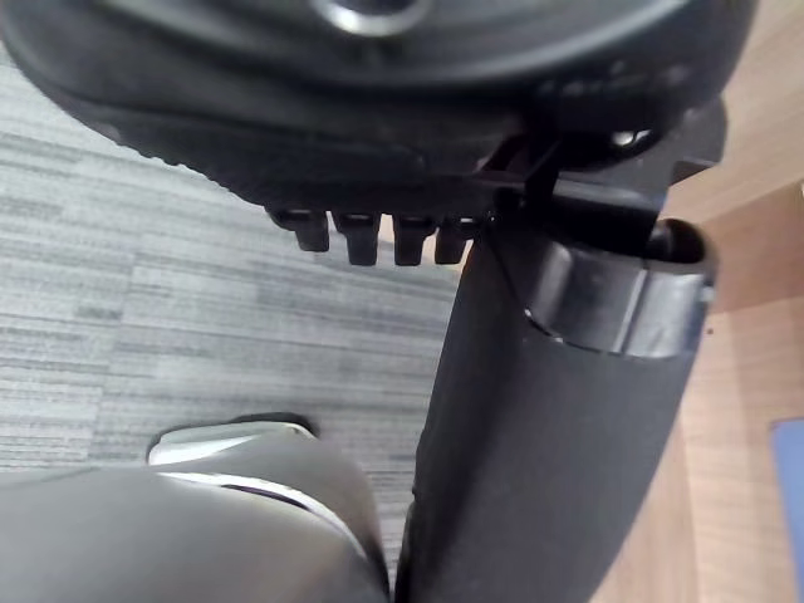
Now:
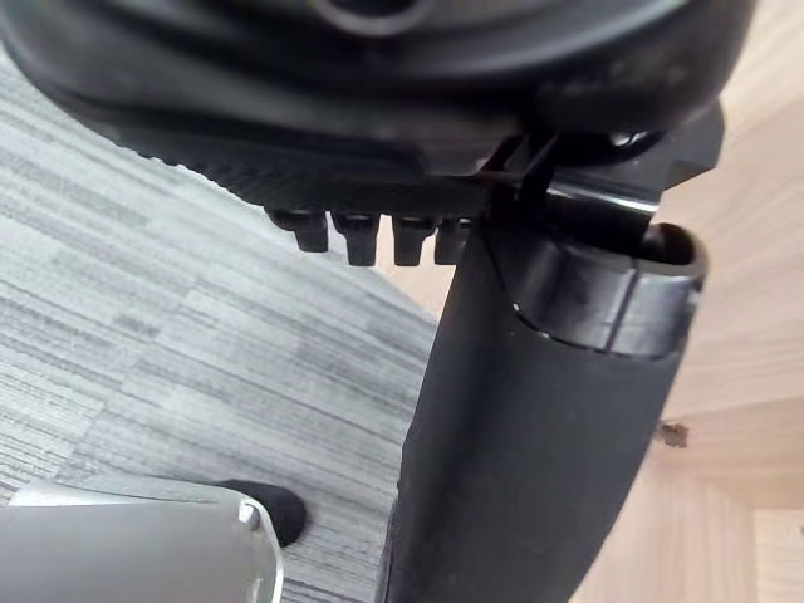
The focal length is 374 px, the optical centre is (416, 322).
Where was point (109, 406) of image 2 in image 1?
[108, 388]
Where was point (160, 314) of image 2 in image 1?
[115, 297]
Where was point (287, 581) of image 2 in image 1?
hidden
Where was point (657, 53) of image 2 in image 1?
on the gripper
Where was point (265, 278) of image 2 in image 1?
[201, 236]
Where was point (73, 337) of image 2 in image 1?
[45, 339]
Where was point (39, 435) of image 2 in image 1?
[57, 428]
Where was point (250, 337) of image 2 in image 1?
[209, 296]
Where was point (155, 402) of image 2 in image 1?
[146, 374]
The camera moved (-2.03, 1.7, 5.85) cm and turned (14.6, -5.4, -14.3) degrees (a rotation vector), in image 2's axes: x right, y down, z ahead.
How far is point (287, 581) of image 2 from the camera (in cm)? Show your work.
In image 1: hidden, so can't triangulate
Depth ≈ 43.5 cm
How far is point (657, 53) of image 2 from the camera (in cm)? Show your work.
In image 1: it moves with the camera, so can't triangulate
Depth ≈ 3.6 cm
